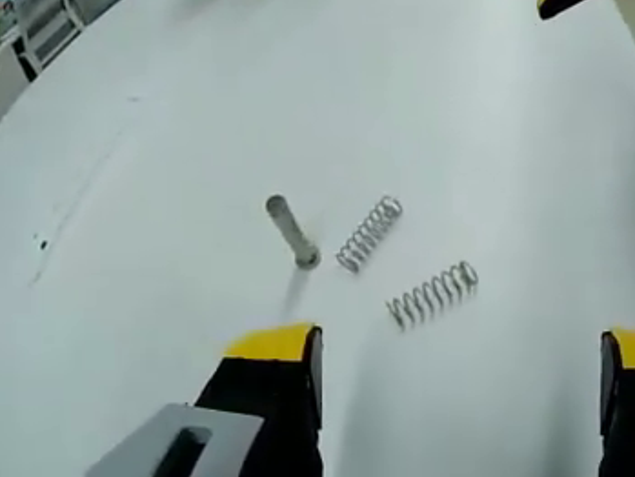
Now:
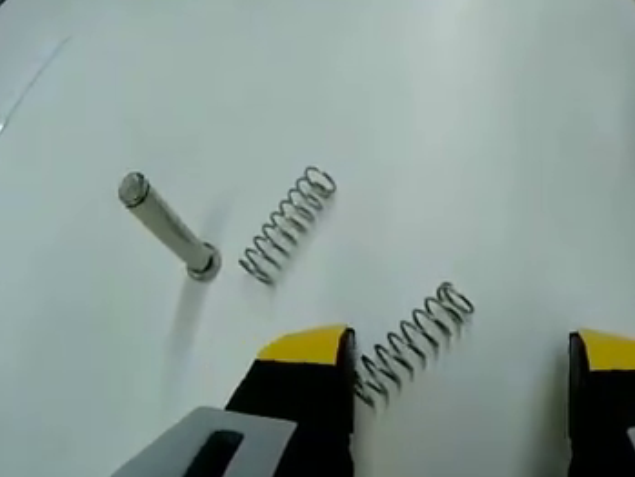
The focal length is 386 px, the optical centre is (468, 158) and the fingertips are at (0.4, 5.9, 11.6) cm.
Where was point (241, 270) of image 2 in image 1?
[335, 263]
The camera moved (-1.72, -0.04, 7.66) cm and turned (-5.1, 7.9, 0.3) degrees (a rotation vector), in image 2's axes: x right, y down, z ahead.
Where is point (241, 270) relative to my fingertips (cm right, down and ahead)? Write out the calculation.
Same point in image 1: (335, 263)
Lens distortion: too large to triangulate
Estimated depth ~ 13.0 cm
Right of the camera ~ -9.1 cm
Down from the camera ~ 4.5 cm
From the fingertips = (right, down, depth) - fingertips = (-9.1, 4.5, 13.0) - (0.4, 5.9, 11.6) = (-9.5, -1.4, 1.4) cm
If I closed now, would that point be between the fingertips? no
